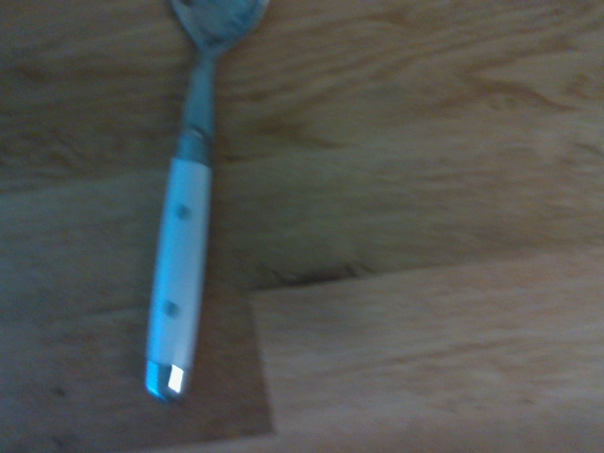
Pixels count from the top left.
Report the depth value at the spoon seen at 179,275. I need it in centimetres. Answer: 24.2 cm
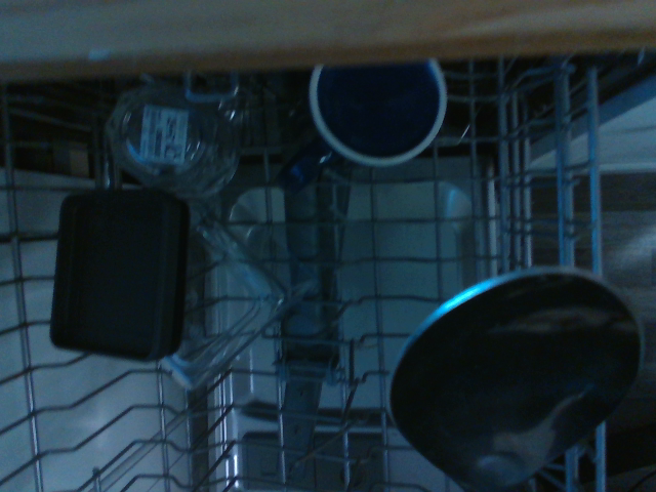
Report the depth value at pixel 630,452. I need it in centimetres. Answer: 100.2 cm
